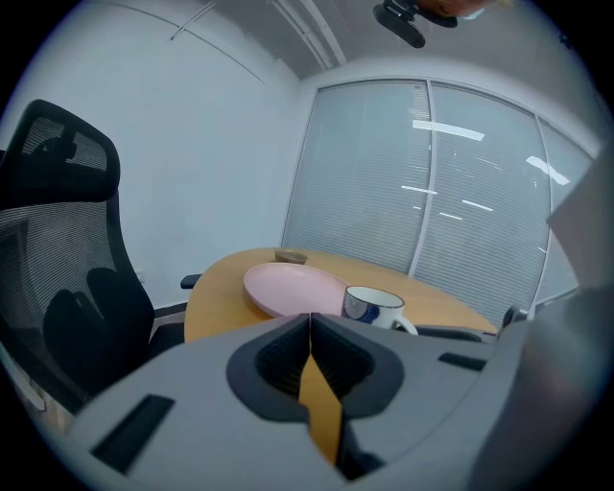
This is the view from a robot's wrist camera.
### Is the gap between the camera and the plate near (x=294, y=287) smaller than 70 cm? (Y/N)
Y

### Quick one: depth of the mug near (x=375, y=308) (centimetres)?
12.6 cm

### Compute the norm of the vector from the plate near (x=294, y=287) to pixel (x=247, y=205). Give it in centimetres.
97.3 cm

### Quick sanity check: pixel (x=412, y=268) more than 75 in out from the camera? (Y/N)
N

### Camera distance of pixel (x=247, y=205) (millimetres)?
1095 mm

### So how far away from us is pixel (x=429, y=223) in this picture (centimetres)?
76.2 cm

